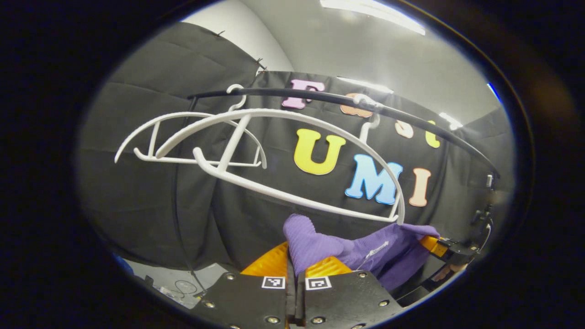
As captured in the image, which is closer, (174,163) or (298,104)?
(174,163)

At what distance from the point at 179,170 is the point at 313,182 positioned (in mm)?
900

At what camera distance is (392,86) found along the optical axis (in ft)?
7.34

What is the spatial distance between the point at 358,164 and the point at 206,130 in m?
1.09

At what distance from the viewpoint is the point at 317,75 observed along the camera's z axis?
110.0cm

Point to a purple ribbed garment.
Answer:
(320, 244)

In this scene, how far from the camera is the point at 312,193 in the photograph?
0.92 metres

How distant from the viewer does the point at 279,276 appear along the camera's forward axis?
0.07 m

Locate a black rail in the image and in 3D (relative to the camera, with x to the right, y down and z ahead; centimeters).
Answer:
(320, 97), at (4.6, -13.2, 21.8)

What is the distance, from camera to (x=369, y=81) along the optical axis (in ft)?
8.14

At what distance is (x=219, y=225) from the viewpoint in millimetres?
931

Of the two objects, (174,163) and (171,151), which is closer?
(174,163)

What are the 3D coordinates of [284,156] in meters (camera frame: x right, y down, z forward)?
(-0.055, -0.079, 0.997)

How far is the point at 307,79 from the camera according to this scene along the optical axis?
1100 mm

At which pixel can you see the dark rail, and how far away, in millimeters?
(347, 103), 196 millimeters

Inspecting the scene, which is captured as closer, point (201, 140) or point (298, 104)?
point (201, 140)

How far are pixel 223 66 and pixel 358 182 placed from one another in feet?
4.77

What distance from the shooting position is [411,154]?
2.746 ft

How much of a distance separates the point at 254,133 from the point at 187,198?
0.73 m

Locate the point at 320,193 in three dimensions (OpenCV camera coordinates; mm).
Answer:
(174, 196, 910)
